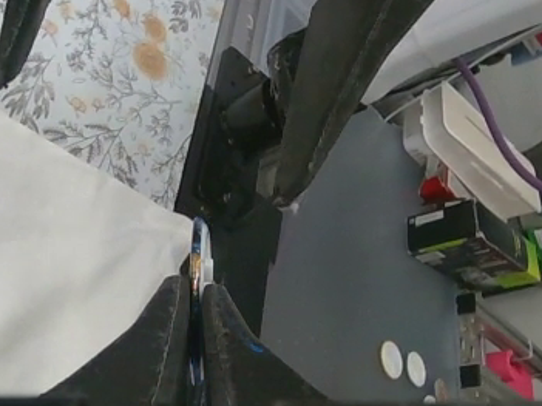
- camera depth of the spot at pixel [179, 96]: 57.5 centimetres
- depth offset the spot at pixel [513, 102] relative to the spot at pixel [277, 50]: 222.2 centimetres
- the spot at pixel [179, 96] / the spot at pixel [277, 50] distance: 10.5 centimetres
- distance from the spot at pixel [11, 193] to the spot at pixel [513, 102]: 268.6 centimetres
- which farther the spot at pixel [309, 253] vs the spot at pixel [91, 27]: the spot at pixel [309, 253]
- the spot at pixel [11, 193] camera distance: 40.0 centimetres
